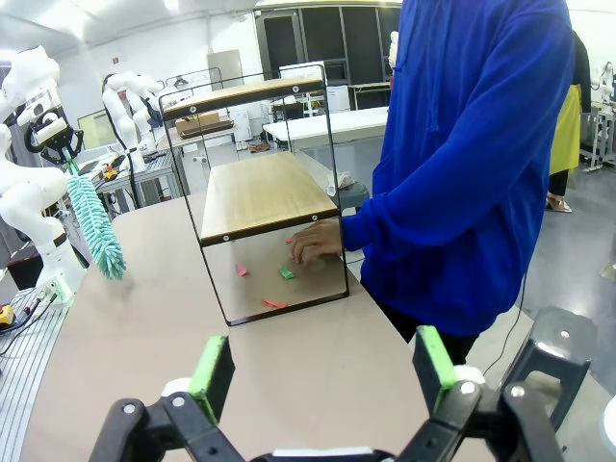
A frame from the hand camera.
**What's the length of the vector from the teal duster at <94, 226> to the spot at <577, 304>? A rough figure will do.**
2.18 m

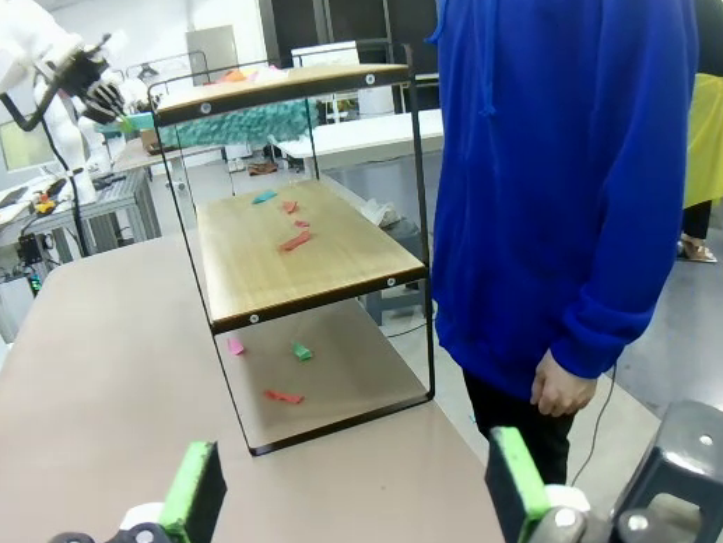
**What's the length of the vector from the spot at <241, 508> to the spot at <692, 39>? A rough figure will do.**
0.66 m

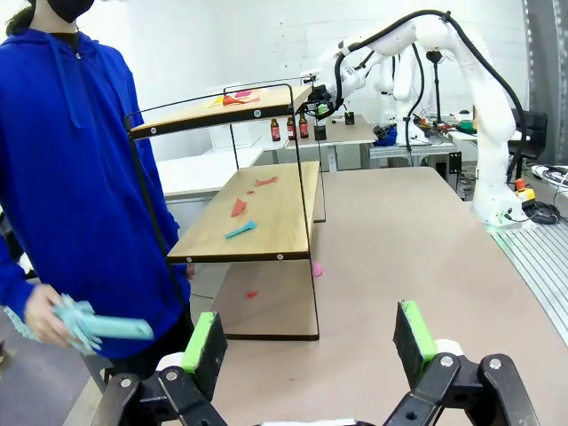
**What's the length of the vector from the spot at <340, 75> to the spot at <52, 353>? A rough figure will do.**
2.19 m

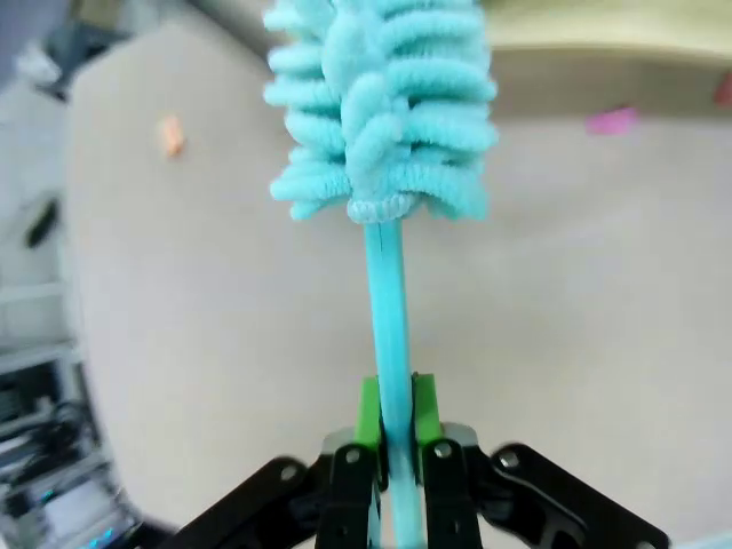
**What's the length of the vector from the spot at <570, 144> to the fluffy teal duster at <383, 109>? A rough figure will do.**
0.23 m

